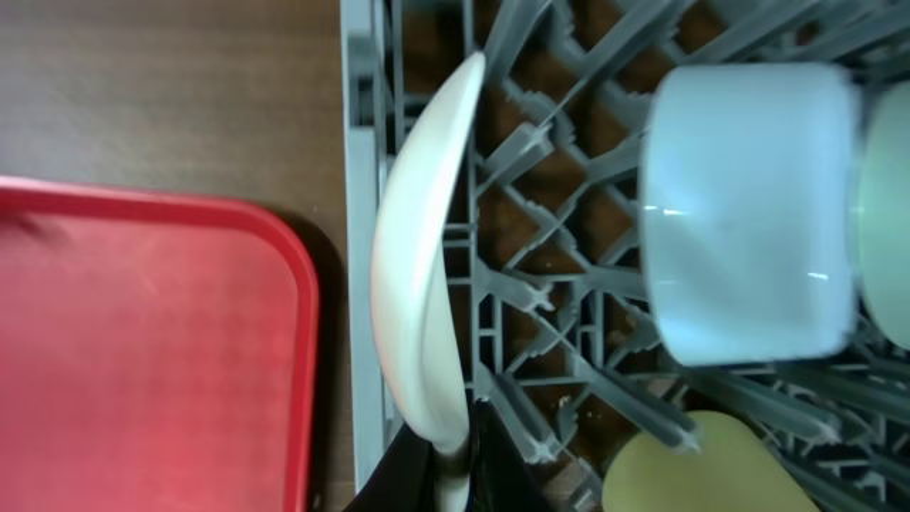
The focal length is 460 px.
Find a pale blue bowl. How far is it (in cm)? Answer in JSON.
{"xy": [747, 214], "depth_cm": 13.9}
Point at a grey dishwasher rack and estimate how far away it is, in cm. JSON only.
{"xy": [361, 169], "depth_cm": 14.6}
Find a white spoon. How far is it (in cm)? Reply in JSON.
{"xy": [424, 270], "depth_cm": 7.4}
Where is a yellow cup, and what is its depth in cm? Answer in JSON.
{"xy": [698, 470], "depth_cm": 17.6}
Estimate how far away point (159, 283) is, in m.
0.236
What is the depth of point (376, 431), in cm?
14.6
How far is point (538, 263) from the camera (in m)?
0.243
